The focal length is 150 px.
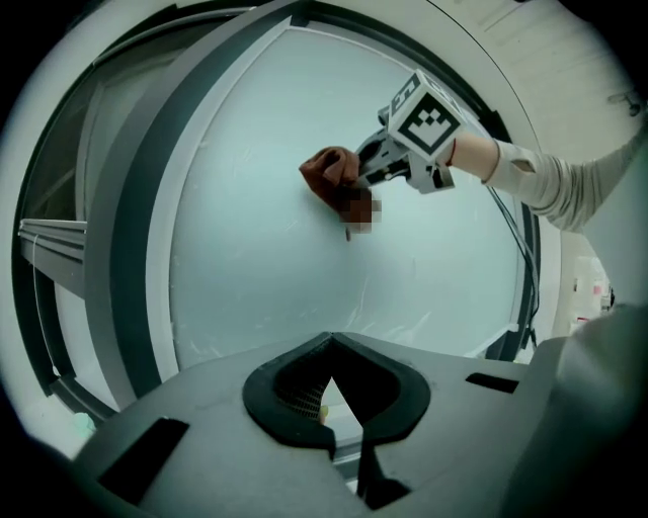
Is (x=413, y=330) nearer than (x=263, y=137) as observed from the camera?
No

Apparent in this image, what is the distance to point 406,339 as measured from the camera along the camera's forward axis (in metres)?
0.31

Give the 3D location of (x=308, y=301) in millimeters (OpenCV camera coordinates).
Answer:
(-31, 75, 250)

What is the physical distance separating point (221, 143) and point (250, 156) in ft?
0.22

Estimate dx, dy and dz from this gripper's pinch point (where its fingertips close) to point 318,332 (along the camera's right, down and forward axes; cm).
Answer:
(-2.2, 7.9, 14.4)

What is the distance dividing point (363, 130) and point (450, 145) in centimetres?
21.4

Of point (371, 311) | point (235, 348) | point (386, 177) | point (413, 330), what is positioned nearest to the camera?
point (386, 177)

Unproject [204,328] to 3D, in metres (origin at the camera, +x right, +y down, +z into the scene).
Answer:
(-0.204, 0.119, 0.201)

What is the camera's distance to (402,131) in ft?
0.39

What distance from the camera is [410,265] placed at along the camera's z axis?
308mm

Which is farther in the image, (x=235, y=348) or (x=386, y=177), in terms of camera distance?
(x=235, y=348)

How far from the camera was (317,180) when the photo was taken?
0.21 meters

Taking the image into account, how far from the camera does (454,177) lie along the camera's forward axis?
36.7cm

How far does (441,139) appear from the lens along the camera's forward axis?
0.11 m

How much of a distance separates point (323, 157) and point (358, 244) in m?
0.16

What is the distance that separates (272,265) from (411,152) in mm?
244

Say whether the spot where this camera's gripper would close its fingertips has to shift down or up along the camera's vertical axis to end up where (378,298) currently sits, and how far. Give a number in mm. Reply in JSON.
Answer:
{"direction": "down", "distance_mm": 28}

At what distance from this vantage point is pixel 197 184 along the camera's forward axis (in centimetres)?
19.7

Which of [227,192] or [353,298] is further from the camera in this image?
[353,298]

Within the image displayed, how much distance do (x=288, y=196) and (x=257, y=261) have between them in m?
0.12

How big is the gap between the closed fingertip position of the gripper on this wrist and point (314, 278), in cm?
14.6

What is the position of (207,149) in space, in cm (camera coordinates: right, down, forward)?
(-21.3, -19.4, 19.7)

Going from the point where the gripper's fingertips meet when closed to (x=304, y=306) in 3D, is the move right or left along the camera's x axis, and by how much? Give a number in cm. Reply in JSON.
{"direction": "left", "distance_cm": 4.5}

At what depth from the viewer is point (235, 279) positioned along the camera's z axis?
218mm

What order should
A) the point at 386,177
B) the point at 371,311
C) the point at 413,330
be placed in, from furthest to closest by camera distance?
the point at 413,330
the point at 371,311
the point at 386,177

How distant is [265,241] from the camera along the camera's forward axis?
0.23 metres

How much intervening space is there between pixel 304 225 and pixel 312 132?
19.2 cm
